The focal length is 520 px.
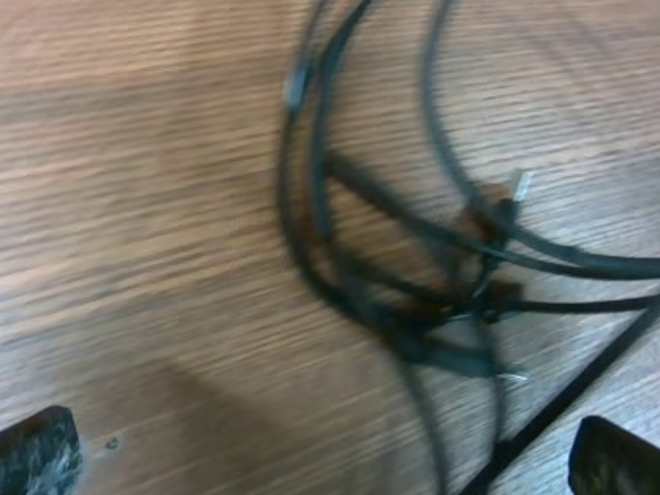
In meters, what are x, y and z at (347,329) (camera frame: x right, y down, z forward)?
(0.005, 0.025, 0.156)

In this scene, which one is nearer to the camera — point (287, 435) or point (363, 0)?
point (287, 435)

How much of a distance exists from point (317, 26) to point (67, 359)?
0.123m

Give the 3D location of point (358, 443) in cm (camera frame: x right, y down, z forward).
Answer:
(0.8, 5.9, 15.2)

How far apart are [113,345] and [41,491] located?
53 millimetres

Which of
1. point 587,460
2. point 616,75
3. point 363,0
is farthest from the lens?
point 616,75

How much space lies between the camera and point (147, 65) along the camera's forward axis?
0.475 feet

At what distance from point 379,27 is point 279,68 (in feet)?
0.130

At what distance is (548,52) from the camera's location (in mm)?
199

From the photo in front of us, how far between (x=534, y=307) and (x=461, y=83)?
0.274 ft

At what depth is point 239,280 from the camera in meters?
0.146

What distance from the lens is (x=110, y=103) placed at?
0.459 feet

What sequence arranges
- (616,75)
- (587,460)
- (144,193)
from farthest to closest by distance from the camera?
(616,75)
(144,193)
(587,460)

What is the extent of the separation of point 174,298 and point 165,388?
2.4 cm

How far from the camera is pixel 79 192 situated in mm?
134

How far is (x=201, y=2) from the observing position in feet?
0.500

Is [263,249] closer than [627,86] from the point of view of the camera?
Yes

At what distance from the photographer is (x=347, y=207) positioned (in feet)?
0.527

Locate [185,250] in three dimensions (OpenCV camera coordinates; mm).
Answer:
(-40, 1, 142)

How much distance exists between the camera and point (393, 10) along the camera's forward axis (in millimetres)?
176

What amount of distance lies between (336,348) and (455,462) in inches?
2.17

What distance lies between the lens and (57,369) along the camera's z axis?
0.127 metres

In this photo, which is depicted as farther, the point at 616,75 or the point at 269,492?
the point at 616,75
